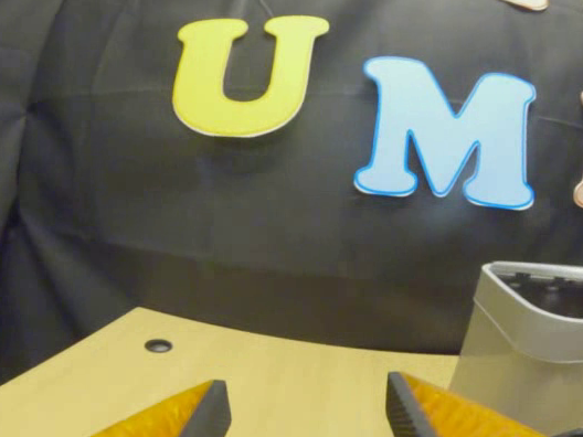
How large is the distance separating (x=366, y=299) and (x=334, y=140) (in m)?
0.41

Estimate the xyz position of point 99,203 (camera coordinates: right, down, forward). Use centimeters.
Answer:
(-49.3, -4.7, 81.3)

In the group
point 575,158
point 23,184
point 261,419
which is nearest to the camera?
point 261,419

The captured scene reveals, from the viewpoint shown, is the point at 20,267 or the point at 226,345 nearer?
the point at 226,345

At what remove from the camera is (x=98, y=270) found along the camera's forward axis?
2.745ft

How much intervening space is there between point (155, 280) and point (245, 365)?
1.111 ft

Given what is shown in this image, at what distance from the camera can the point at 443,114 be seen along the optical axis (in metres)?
0.69

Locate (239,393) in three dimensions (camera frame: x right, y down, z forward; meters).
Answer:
(-0.097, 0.357, 0.560)

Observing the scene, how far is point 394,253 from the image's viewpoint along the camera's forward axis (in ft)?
2.47

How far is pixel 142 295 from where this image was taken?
0.83 metres

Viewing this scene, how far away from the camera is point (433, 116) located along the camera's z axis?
2.291ft

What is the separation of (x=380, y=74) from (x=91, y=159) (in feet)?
2.45

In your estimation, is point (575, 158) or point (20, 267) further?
point (20, 267)

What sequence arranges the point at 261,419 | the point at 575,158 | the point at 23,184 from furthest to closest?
the point at 23,184
the point at 575,158
the point at 261,419

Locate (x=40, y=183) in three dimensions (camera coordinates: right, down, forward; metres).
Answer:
(-0.724, -0.120, 0.827)

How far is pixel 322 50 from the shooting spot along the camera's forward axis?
28.52 inches

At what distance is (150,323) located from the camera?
0.79 metres

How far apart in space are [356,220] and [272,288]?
0.26m

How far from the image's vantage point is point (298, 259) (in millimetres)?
779

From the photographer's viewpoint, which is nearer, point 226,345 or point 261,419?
point 261,419

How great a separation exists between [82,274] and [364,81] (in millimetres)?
914

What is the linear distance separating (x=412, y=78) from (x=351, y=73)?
0.14 metres

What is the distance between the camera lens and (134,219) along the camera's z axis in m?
0.81
